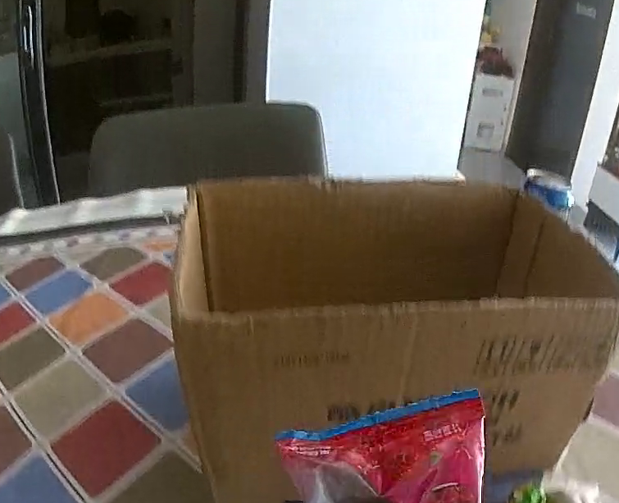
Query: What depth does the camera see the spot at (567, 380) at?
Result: 23.9 cm
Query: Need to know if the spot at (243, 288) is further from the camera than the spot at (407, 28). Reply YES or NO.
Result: NO
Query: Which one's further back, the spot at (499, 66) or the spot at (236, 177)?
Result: the spot at (499, 66)
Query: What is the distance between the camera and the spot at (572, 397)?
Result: 24.8 cm
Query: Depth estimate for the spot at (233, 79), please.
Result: 152.7 cm
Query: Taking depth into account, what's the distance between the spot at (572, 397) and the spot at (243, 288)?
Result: 22.9 cm
